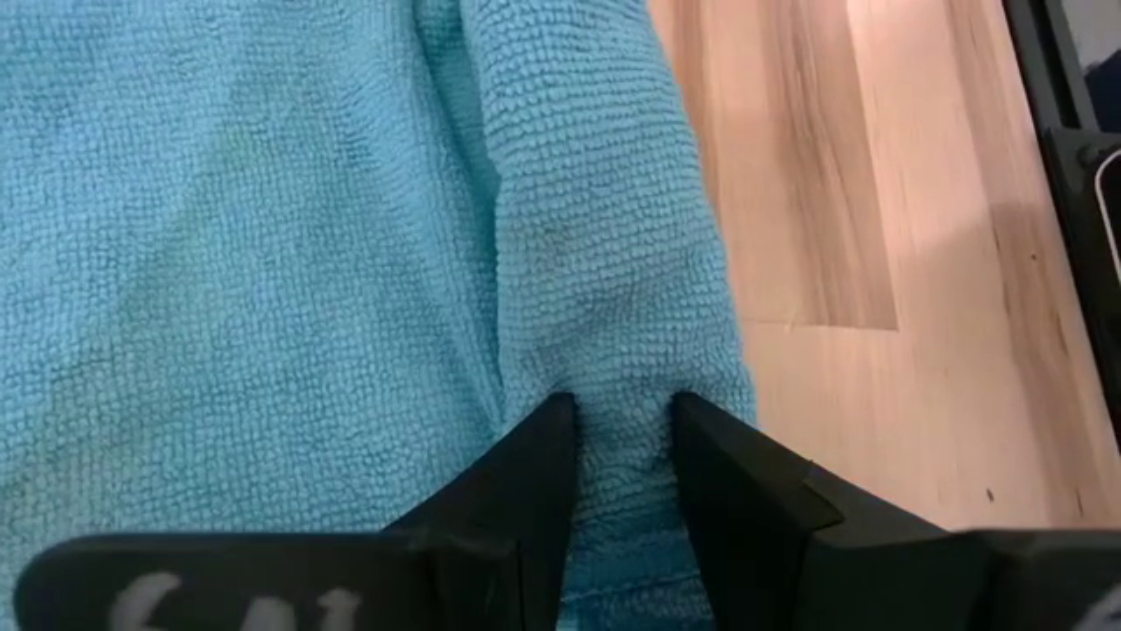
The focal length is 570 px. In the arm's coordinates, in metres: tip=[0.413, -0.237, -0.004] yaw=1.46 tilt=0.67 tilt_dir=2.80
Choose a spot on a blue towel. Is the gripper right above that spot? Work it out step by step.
Blue towel: at (359, 230)
Where the gripper would land: (618, 420)
Gap right in the picture ~ -0.052 m
Gap up in the picture ~ 0.039 m
Picture right, in the arm's axes = (cos(yaw), sin(yaw)) = (cos(1.46), sin(1.46)) = (0.111, 0.994)
Picture up, in the arm's axes = (-sin(yaw), cos(yaw)) = (-0.994, 0.111)
Move = gap right * picture right + gap up * picture up = -0.052 * (0.111, 0.994) + 0.039 * (-0.994, 0.111) = (-0.045, -0.047) m
Target = tip + move = (0.413, -0.237) + (-0.045, -0.047) = (0.368, -0.284) m
Distance to move = sqrt((-0.045)**2 + (-0.047)**2) = 0.065 m
Lined up (within 0.02 m)? 0.065 >= 0.02, so no
